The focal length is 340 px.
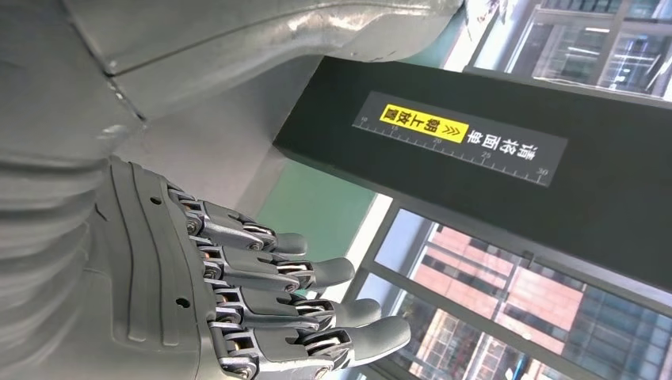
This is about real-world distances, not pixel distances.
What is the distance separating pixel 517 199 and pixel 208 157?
0.945ft

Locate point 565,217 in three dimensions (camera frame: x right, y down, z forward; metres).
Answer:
(0.180, 0.018, 0.265)

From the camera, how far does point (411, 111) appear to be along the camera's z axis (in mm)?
349

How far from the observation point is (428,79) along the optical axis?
0.357 m

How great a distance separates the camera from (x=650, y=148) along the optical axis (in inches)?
10.20

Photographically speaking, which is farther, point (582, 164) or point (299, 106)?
point (299, 106)

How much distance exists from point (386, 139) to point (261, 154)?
14.7 cm

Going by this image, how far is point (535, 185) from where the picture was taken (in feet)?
0.920

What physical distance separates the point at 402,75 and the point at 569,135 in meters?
0.171

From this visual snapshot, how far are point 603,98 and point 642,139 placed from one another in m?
0.046

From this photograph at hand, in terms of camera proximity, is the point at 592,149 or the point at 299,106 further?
the point at 299,106

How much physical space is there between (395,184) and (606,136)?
175 mm

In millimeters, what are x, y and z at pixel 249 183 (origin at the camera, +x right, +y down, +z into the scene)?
(-100, -13, 396)

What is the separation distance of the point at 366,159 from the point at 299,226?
0.237 meters

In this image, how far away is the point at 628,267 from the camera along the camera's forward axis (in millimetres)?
240

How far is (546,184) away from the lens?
0.277 m

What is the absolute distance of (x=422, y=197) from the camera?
31.5 centimetres

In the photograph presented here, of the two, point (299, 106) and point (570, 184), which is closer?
point (570, 184)

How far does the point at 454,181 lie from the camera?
0.309 meters

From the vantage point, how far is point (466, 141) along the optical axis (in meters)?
0.316

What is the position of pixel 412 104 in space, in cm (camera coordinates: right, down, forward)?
(8.0, -9.2, 35.2)
